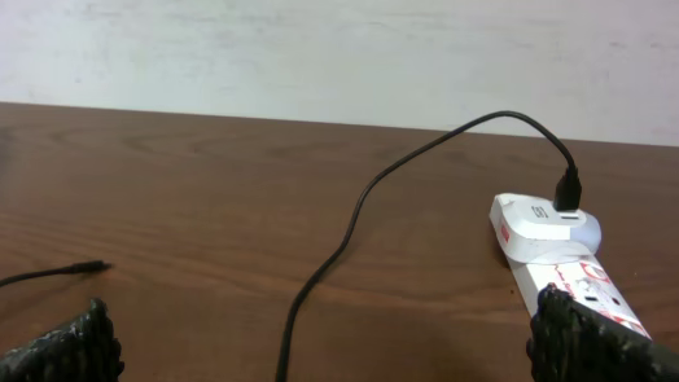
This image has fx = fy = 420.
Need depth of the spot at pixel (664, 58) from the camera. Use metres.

0.542

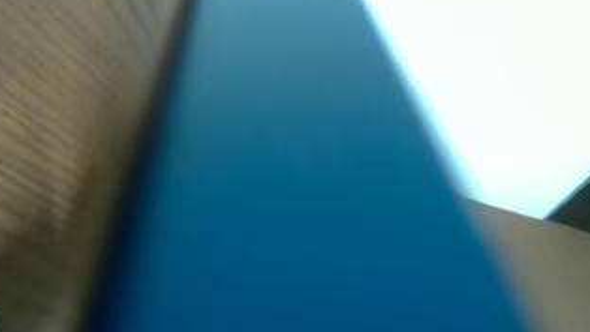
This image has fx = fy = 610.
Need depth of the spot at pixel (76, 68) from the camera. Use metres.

0.333

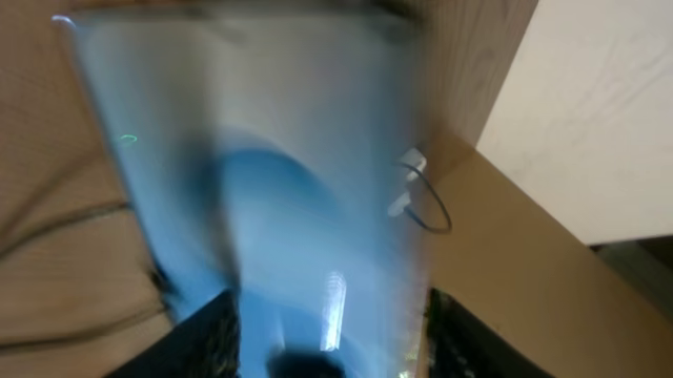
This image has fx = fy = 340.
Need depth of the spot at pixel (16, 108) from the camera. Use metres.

0.133

